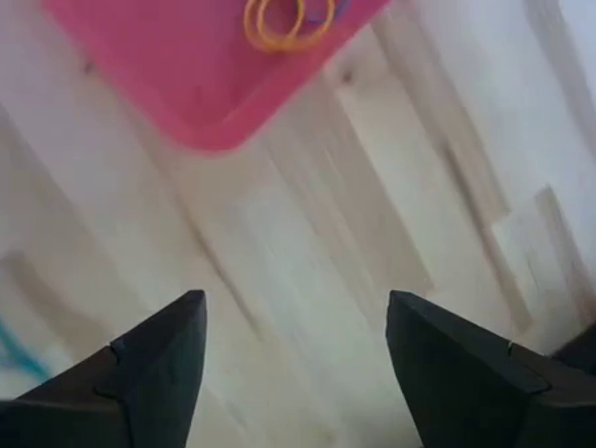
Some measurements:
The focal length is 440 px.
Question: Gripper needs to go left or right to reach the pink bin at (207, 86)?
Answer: Left.

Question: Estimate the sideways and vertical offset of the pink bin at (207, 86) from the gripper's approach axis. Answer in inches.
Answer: 1.4 inches to the left and 2.0 inches up.

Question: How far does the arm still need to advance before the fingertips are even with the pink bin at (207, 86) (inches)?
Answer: Around 4.6 inches.

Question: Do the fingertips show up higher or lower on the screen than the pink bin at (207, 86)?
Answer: Lower.

